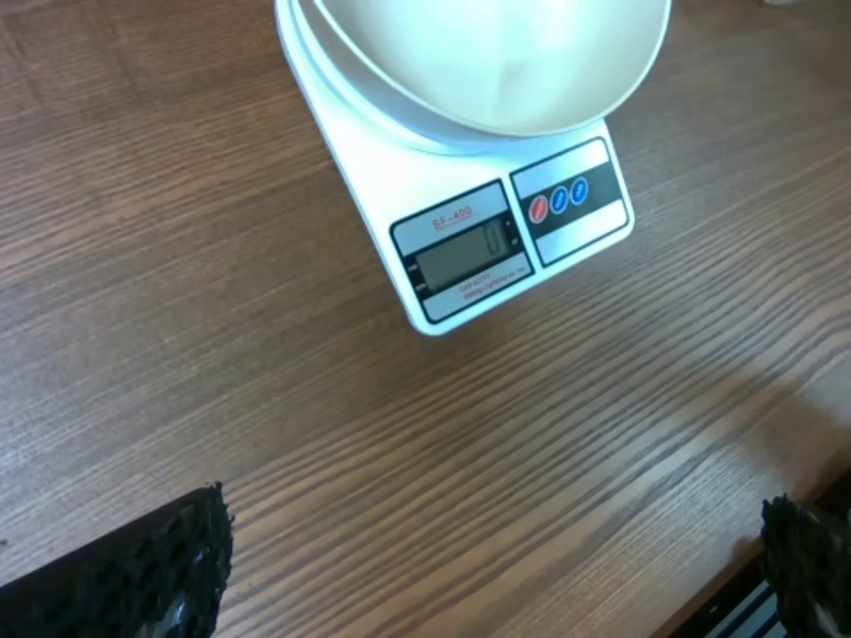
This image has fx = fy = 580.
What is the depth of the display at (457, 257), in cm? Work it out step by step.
True span ~ 4.8 cm
Endpoints: (425, 274), (504, 234)
Span in pixels = sqrt((504 - 425)**2 + (274 - 234)**2) = 89 px
Depth = focal length * true span / span in pixels = 580 * 4.8 / 89 = 31.3 cm
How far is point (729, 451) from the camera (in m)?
0.397
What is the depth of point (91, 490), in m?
0.247
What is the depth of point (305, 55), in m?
0.265
